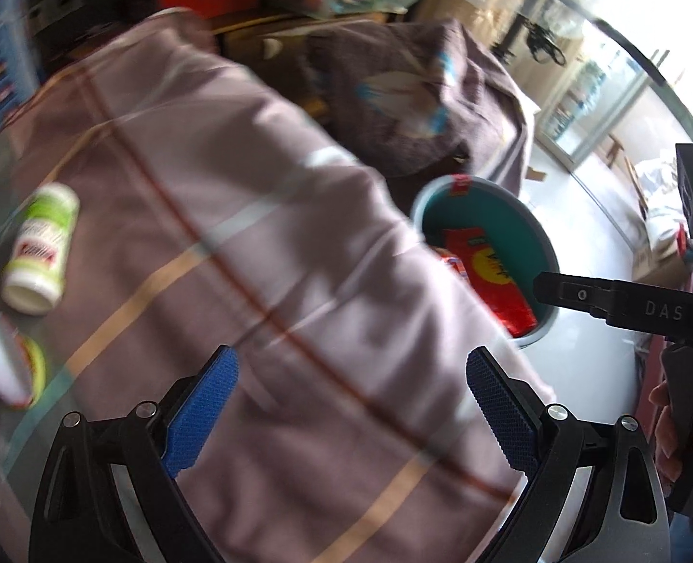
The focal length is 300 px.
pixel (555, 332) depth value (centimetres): 83.2
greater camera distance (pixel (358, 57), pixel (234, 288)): pixel (358, 57)
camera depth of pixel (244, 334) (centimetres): 17.1
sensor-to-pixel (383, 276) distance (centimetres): 18.8
